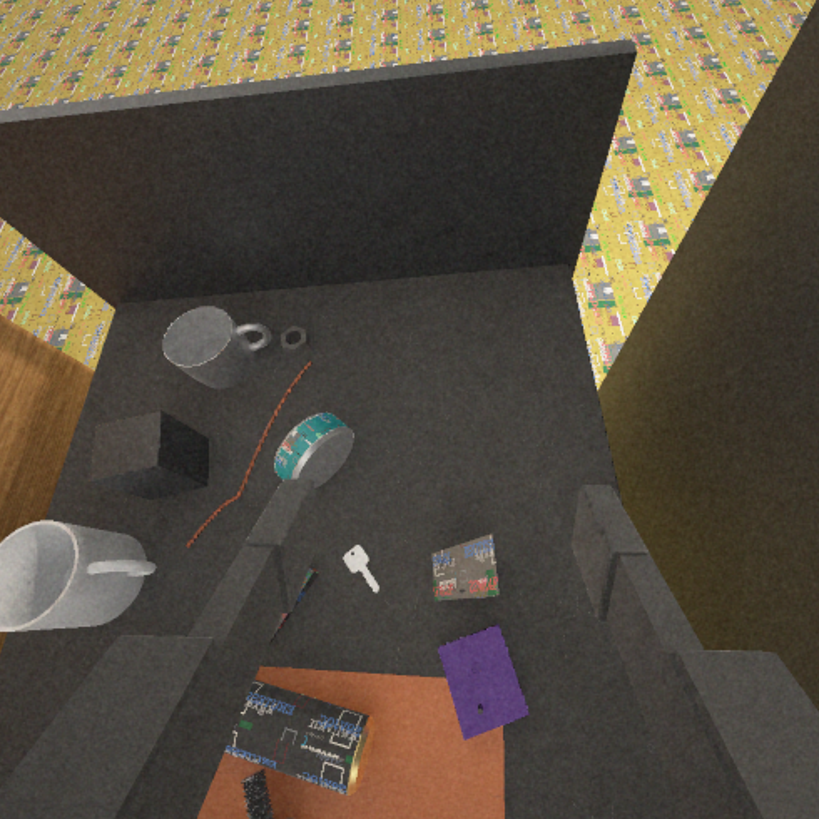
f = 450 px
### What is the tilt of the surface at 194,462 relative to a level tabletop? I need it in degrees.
Around 90°.

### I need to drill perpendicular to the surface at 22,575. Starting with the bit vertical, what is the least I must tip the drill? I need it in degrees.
Around 90°.

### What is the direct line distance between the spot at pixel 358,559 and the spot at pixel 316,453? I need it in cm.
Around 12.1 centimetres.

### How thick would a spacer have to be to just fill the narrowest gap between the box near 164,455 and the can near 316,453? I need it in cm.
Around 10.0 centimetres.

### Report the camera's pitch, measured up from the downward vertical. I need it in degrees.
Around 24°.

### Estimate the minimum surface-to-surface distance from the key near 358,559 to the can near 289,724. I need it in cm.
Around 9.6 centimetres.

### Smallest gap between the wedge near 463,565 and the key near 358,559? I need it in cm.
Around 5.6 centimetres.

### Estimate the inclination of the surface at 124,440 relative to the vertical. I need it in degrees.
Around 90°.

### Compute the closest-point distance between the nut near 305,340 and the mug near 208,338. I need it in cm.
Around 1.2 centimetres.

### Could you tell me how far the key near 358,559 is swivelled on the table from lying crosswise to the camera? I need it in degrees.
Around 53°.

